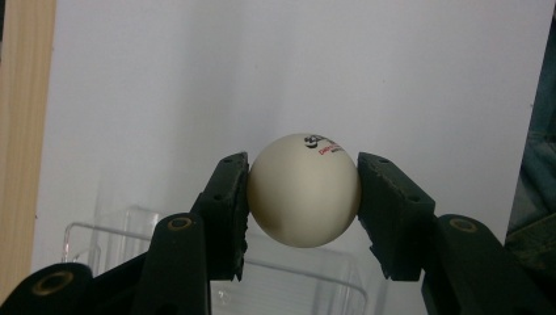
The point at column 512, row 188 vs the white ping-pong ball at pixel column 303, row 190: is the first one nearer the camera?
no
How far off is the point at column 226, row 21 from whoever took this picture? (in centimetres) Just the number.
29.4
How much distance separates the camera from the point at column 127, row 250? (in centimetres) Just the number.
32.6
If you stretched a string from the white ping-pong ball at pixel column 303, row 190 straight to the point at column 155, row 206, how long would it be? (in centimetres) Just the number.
28.5
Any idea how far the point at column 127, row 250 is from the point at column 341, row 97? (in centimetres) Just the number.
29.2
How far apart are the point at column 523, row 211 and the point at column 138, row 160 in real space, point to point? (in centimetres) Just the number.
43.8
